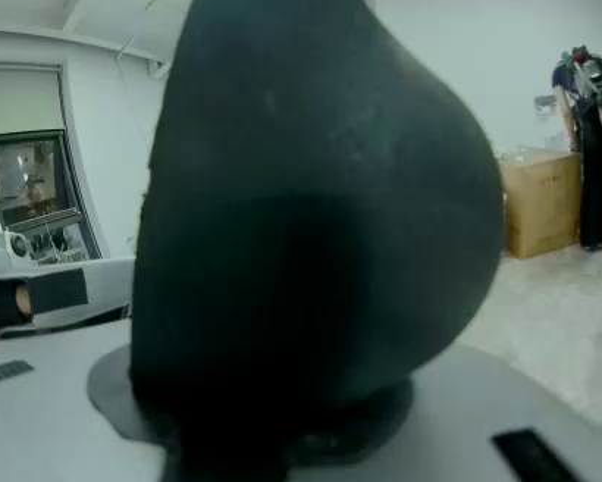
> Which sits in front relative to the camera, the point at [122, 135] or the nozzle near [310, 209]? Answer in a sentence.
The point at [122, 135] and the nozzle near [310, 209] differ in depth, and the closer of them is the nozzle near [310, 209].
> The point at [237, 338] — depth (centimetres)? Answer in a sentence.
The range from the camera to the point at [237, 338] is 6.6 cm.
> Quick one: depth of the point at [60, 182] (centimetres)? Answer in a sentence.
The point at [60, 182] has a depth from the camera of 125.9 cm.
> I'd like the distance from the camera to the point at [144, 240]. In centimetres, please. Answer in a sentence.
The distance between the lens and the point at [144, 240] is 5.5 cm.
> Estimate, in the real 3D scene, the distance from the nozzle near [310, 209] to the point at [125, 24]. In centimetres, please. Answer in a sentence.
A string stretched from the nozzle near [310, 209] to the point at [125, 24] would measure 276.5 cm.
> Tell me the distance from the viewpoint to the point at [125, 24]. In centimetres, please. Answer in a sentence.
Measured from the camera, the point at [125, 24] is 103.6 cm away.
> What's the depth of the point at [52, 209] in this frame (centimetres)? Answer in a sentence.
The distance from the camera to the point at [52, 209] is 120.6 cm.
